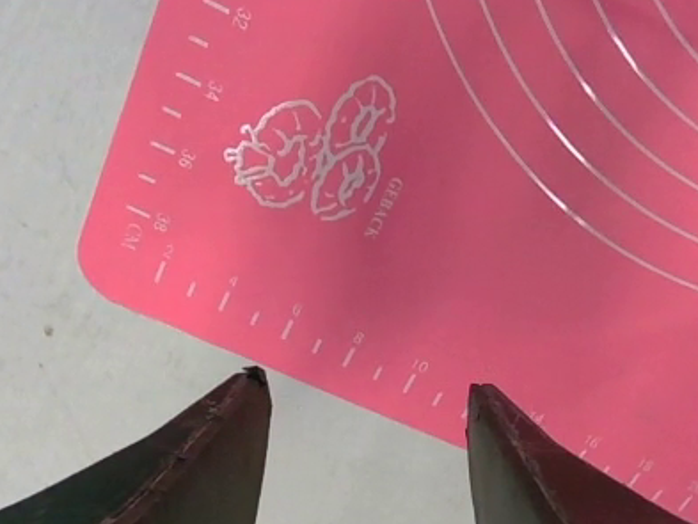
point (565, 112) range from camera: 0.193 meters
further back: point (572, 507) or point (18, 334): Point (18, 334)
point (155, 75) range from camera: 0.198 meters
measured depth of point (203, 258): 0.214 meters
